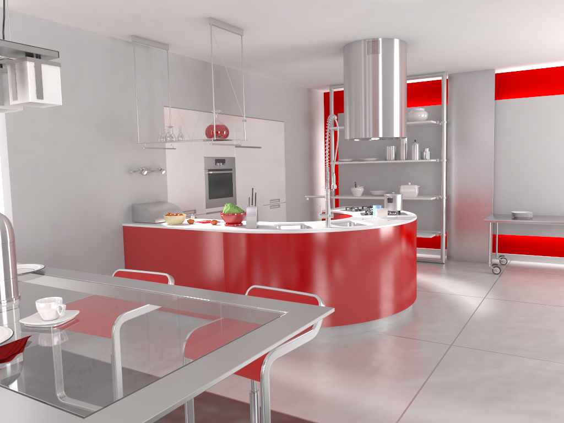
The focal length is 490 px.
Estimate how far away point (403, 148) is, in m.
6.74
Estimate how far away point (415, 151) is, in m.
6.61
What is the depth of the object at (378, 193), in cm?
723.1
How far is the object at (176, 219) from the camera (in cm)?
448.9
